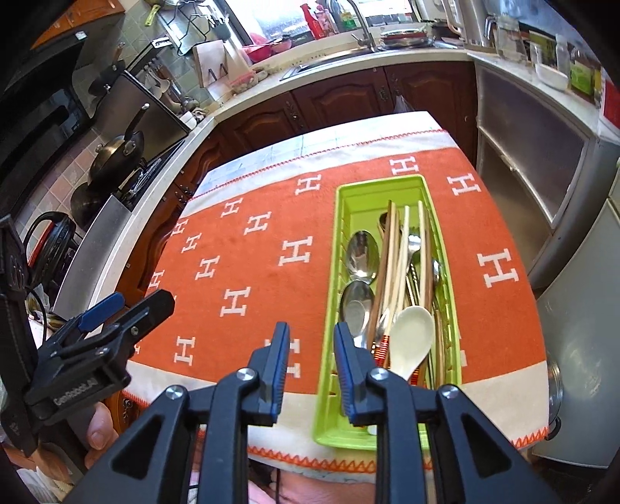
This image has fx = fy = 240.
> Pixel (185, 340) or the wooden chopsticks located at (395, 248), which one's closer?
In the comparison between the wooden chopsticks located at (395, 248) and pixel (185, 340), the closer to the camera is the wooden chopsticks located at (395, 248).
> The cream ladle spoon located at (413, 330) or the green tray located at (422, 188), which one's closer?
In the comparison between the green tray located at (422, 188) and the cream ladle spoon located at (413, 330), the closer to the camera is the cream ladle spoon.
> Pixel (488, 228) or pixel (322, 192), which one's closer?
In the comparison between pixel (322, 192) and pixel (488, 228), the closer to the camera is pixel (488, 228).
> Pixel (342, 159) or pixel (357, 376), which one's closer?
In the comparison between pixel (357, 376) and pixel (342, 159), the closer to the camera is pixel (357, 376).
> Pixel (281, 223) or pixel (128, 296), which one's closer?
In the comparison between pixel (128, 296) and pixel (281, 223), the closer to the camera is pixel (281, 223).
> I'm wondering how far the green tray located at (422, 188) is from the cream ladle spoon located at (413, 330). No need to be exact.
The straight-line distance between the cream ladle spoon located at (413, 330) and the green tray located at (422, 188) is 18 cm.
